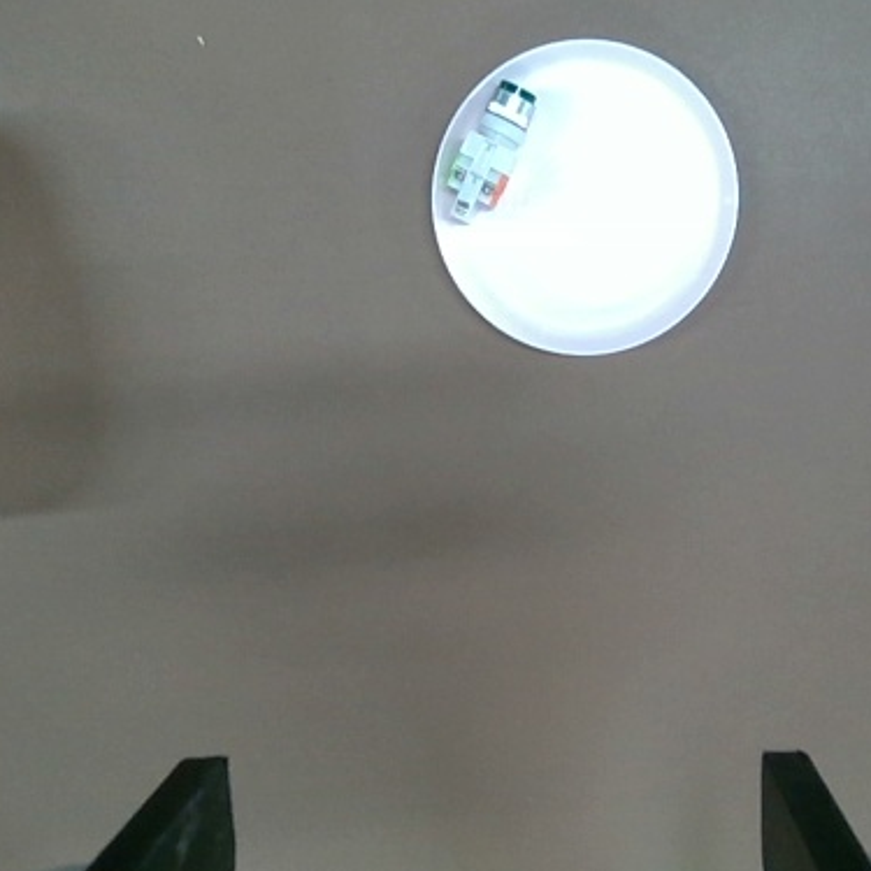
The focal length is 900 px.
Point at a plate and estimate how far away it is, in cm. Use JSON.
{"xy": [605, 242], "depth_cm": 56.1}
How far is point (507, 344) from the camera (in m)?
0.578
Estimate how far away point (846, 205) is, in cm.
55.4
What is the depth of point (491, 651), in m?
0.629
